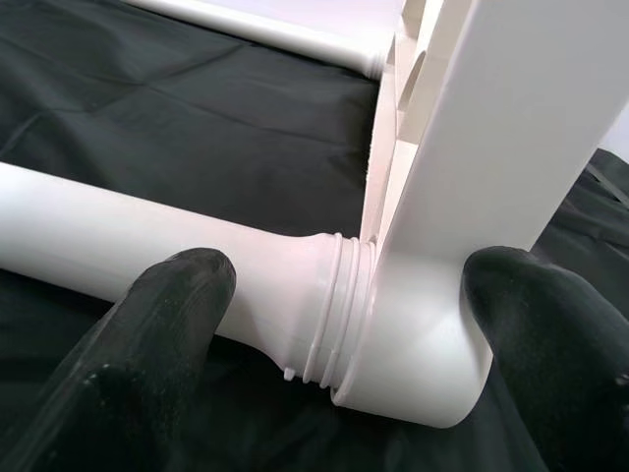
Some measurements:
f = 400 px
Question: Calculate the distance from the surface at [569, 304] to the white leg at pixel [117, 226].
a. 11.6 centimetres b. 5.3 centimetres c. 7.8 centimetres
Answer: a. 11.6 centimetres

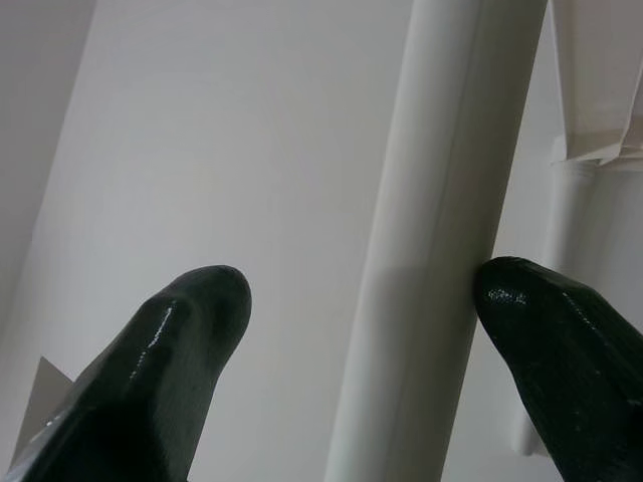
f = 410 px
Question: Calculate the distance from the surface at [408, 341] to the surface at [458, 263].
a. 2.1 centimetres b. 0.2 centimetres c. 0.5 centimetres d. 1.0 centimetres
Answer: a. 2.1 centimetres

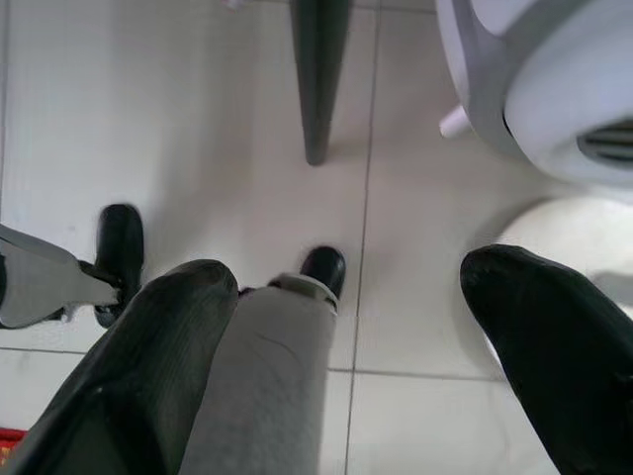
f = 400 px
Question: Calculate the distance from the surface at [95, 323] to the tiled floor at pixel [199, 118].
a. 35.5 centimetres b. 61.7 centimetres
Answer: a. 35.5 centimetres

